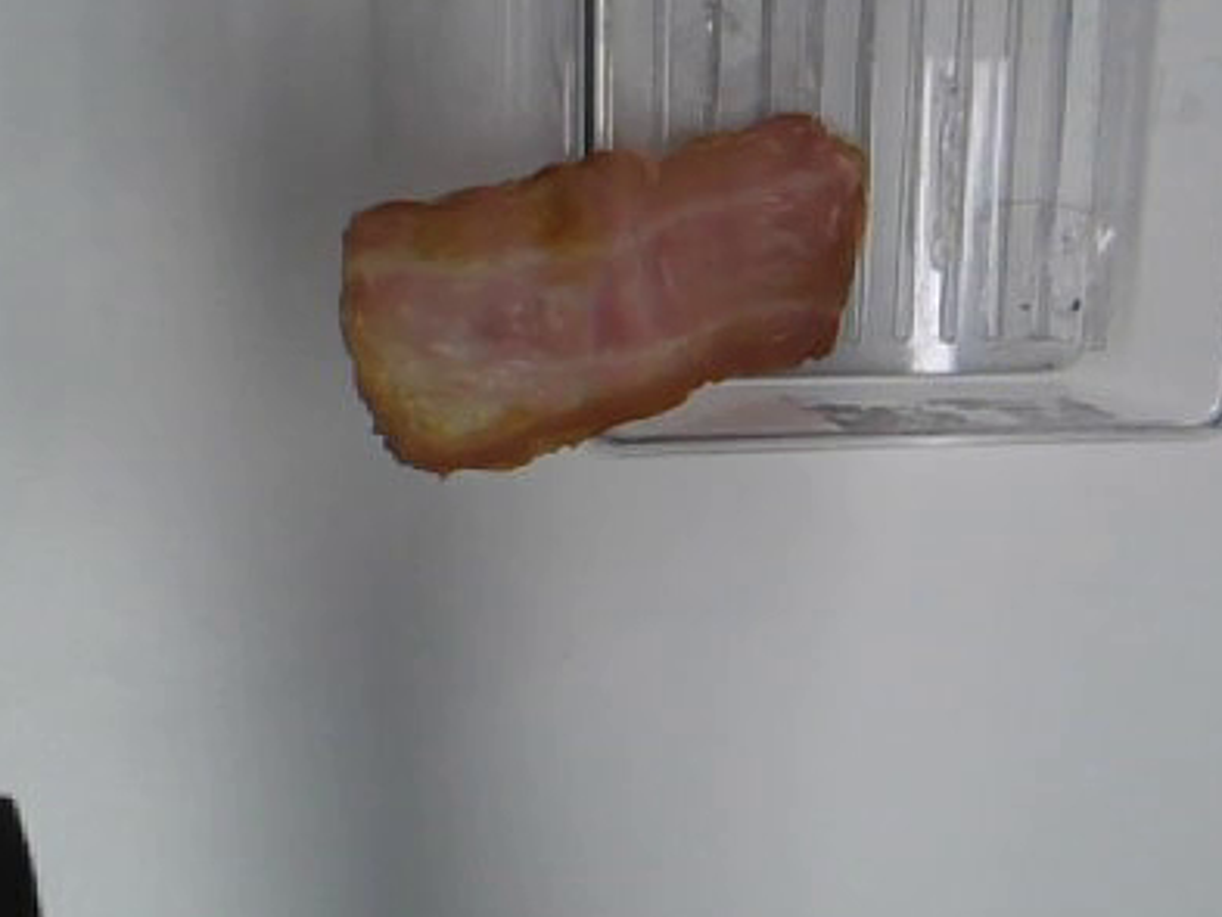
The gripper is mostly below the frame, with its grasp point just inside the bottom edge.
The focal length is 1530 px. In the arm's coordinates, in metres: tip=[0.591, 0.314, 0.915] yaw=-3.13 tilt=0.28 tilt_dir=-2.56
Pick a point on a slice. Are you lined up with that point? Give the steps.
Slice: pixel (533, 312)
Going straight down, the gripper lands at: (410, 452)
Error right in the image ≈ 0.012 m
Error up in the image ≈ 0.033 m
Image right, in the arm's axes = (cos(yaw), sin(yaw)) = (cos(-3.13), sin(-3.13)) = (-1.000, -0.012)
Image up, in the arm's axes = (-sin(yaw), cos(yaw)) = (0.012, -1.000)
Move = error right × image right + error up × image up = 0.012 × (-1.000, -0.012) + 0.033 × (0.012, -1.000) = (-0.012, -0.033) m
New position = tip + move = (0.591, 0.314) + (-0.012, -0.033) = (0.579, 0.281) m
Length of the move = √((-0.012)² + (-0.033)²) = 0.035 m
Lined up (within 0.02 m)? 0.035 ≥ 0.02, so no
